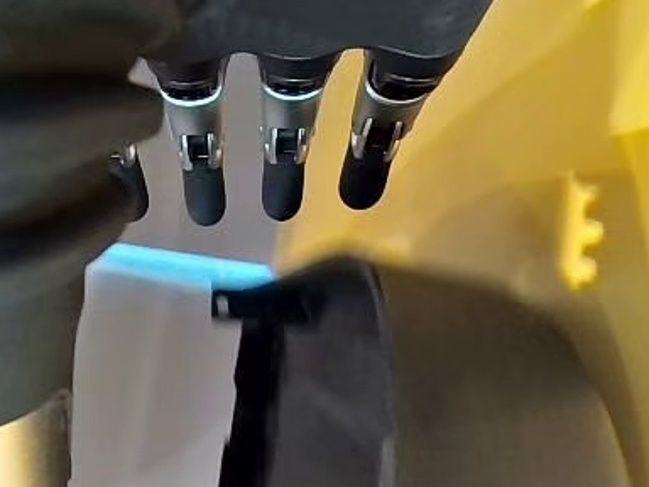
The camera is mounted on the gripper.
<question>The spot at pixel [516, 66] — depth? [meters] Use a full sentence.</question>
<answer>The estimated depth of the spot at pixel [516, 66] from the camera is 0.206 meters.</answer>
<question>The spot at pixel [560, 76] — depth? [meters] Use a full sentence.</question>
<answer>The estimated depth of the spot at pixel [560, 76] from the camera is 0.185 meters.</answer>
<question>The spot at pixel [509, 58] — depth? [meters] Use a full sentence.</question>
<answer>The estimated depth of the spot at pixel [509, 58] from the camera is 0.209 meters.</answer>
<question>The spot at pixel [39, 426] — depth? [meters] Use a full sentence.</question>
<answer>The estimated depth of the spot at pixel [39, 426] from the camera is 0.073 meters.</answer>
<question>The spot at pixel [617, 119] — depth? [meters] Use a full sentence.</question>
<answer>The estimated depth of the spot at pixel [617, 119] from the camera is 0.163 meters.</answer>
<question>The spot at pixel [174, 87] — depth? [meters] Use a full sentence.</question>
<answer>The estimated depth of the spot at pixel [174, 87] from the camera is 0.139 meters.</answer>
